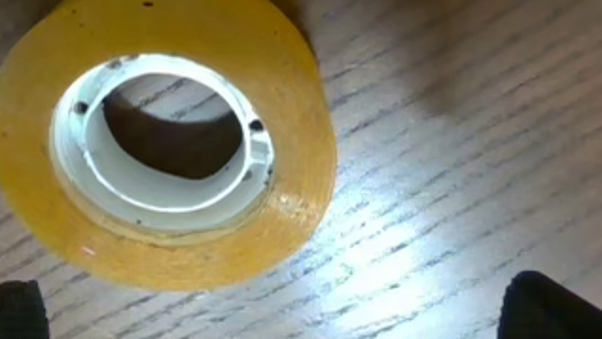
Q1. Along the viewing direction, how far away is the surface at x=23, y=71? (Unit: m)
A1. Around 0.089 m

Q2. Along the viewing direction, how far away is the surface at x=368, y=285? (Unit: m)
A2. Around 0.137 m

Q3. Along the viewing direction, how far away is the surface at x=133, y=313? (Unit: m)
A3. Around 0.137 m

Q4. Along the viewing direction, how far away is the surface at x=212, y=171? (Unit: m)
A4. Around 0.120 m

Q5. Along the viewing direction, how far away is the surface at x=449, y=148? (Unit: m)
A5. Around 0.121 m

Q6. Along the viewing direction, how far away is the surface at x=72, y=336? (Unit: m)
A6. Around 0.140 m

